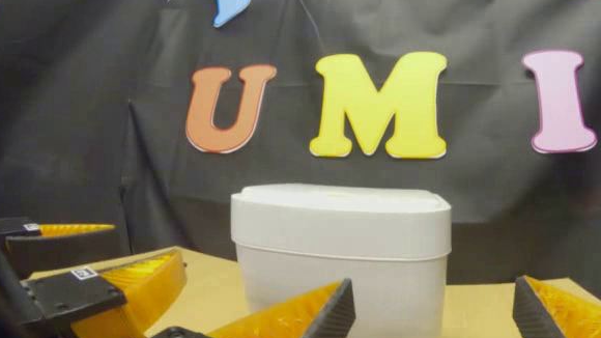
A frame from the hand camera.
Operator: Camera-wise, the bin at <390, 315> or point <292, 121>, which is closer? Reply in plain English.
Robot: Depth-wise, of the bin at <390, 315> and point <292, 121>, the nearer is the bin at <390, 315>.
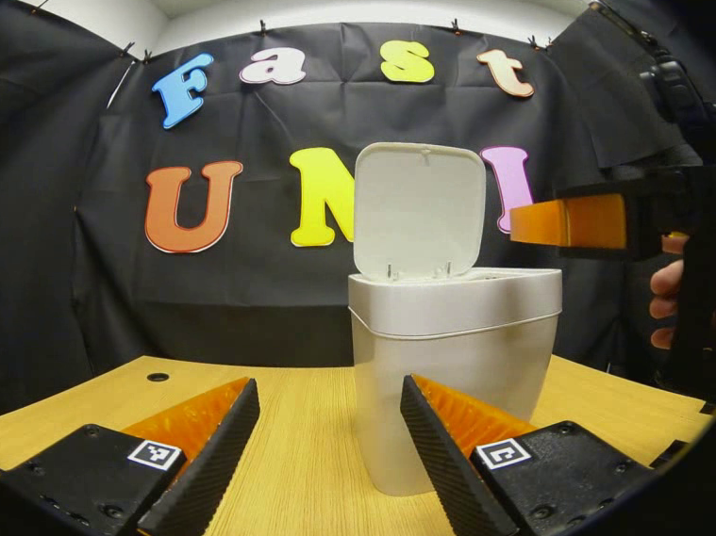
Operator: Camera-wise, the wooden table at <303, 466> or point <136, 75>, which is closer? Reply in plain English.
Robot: Depth-wise, of the wooden table at <303, 466> and point <136, 75>, the nearer is the wooden table at <303, 466>.
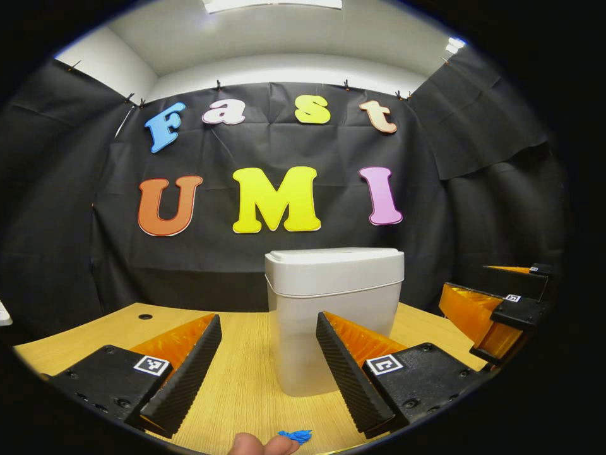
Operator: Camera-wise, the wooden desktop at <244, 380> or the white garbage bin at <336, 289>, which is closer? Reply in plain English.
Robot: Depth-wise, of the wooden desktop at <244, 380> and the white garbage bin at <336, 289>, the nearer is the white garbage bin.
